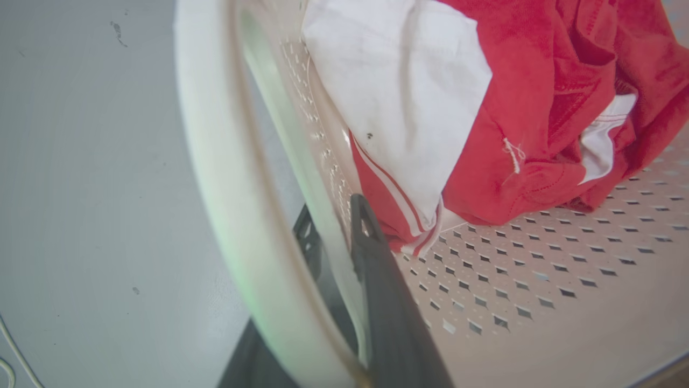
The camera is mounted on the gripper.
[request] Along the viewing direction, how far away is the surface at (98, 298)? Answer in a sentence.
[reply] The distance from the camera to the surface at (98, 298) comes out to 254 mm.
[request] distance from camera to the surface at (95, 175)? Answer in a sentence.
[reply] Along the camera's viewing axis, the surface at (95, 175) is 239 mm out.
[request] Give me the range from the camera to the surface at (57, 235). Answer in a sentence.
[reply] The estimated depth of the surface at (57, 235) from the camera is 243 mm.
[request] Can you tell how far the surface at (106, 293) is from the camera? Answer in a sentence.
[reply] The surface at (106, 293) is at a depth of 255 mm.
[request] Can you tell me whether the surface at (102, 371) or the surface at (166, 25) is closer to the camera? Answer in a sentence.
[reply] Depth-wise, of the surface at (102, 371) and the surface at (166, 25), the nearer is the surface at (166, 25).
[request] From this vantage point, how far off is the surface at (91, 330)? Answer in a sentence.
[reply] Judging by eye, the surface at (91, 330) is 258 mm from the camera.
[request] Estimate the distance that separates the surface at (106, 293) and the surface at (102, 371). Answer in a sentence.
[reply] The vector from the surface at (106, 293) to the surface at (102, 371) has a length of 96 mm.
